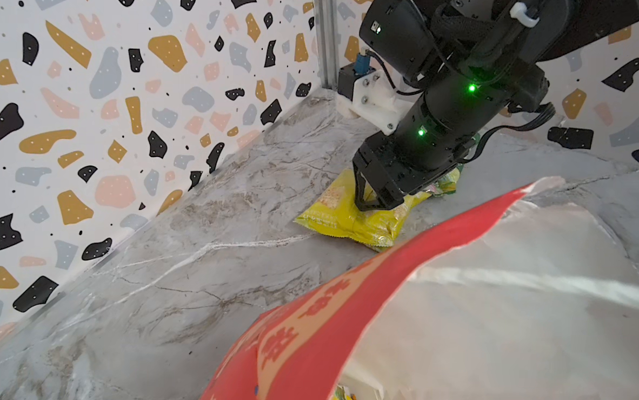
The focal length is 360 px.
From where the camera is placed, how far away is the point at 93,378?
14.04 inches

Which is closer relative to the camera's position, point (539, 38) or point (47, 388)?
point (539, 38)

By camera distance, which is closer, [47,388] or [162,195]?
[47,388]

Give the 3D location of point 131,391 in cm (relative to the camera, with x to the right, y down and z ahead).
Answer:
(-20.2, 19.1, 34.7)

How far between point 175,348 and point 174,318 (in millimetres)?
38

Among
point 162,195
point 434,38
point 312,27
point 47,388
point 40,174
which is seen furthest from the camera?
point 312,27

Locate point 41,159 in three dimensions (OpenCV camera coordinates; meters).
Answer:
(-0.355, -0.048, 0.425)

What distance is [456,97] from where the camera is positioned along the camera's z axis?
0.29 meters

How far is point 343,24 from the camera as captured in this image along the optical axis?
75.3cm

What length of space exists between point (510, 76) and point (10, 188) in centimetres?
52.9

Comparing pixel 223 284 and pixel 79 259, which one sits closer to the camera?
pixel 223 284

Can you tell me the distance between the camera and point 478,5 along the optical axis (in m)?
0.28

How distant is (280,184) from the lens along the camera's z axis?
572 millimetres

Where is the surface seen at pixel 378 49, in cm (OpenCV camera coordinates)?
(4.3, -10.9, 31.1)

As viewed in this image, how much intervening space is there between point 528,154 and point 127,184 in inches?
23.25

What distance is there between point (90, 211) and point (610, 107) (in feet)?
2.43

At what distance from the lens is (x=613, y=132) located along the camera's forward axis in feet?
1.92

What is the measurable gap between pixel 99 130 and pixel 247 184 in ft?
0.73

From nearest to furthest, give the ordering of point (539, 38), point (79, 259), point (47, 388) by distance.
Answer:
point (539, 38) → point (47, 388) → point (79, 259)

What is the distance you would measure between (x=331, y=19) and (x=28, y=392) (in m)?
0.74

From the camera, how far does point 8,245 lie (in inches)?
16.51

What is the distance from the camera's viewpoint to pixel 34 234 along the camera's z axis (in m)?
0.44

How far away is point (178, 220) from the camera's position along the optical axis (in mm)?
532
